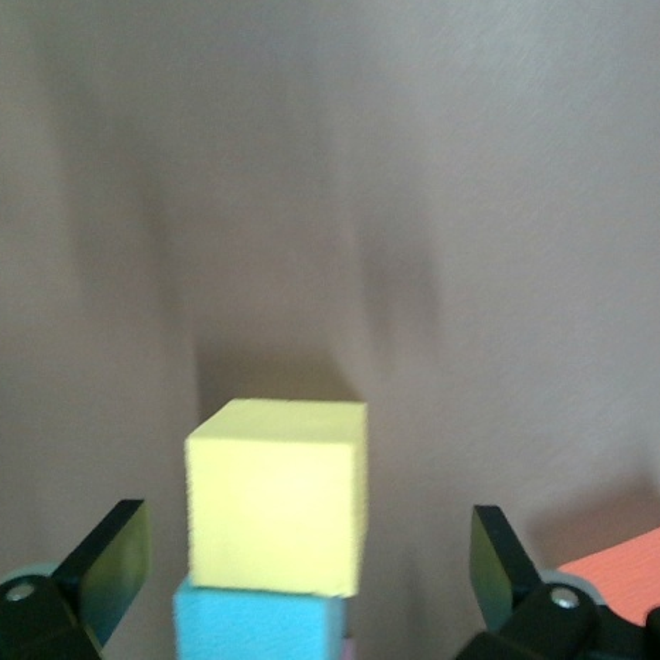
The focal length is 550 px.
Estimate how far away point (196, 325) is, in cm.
25.7
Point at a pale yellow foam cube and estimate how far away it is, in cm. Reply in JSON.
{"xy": [276, 468], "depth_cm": 19.8}
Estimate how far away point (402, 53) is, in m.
0.233
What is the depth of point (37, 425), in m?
0.273
